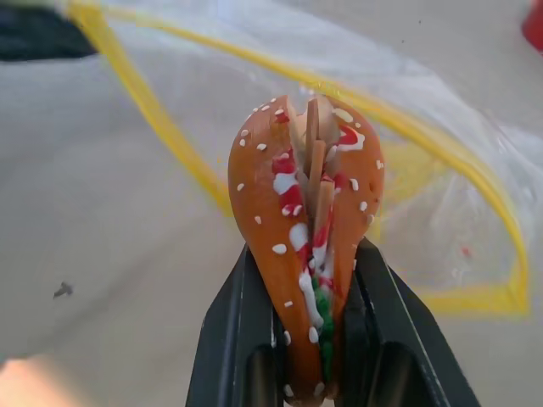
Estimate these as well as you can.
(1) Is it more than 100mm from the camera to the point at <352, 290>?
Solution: no
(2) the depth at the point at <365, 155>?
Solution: roughly 75mm
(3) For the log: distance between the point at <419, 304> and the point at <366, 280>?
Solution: roughly 10mm
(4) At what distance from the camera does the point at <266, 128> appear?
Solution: roughly 79mm
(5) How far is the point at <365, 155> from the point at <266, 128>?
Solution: roughly 23mm
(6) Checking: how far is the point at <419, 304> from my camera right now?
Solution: roughly 62mm
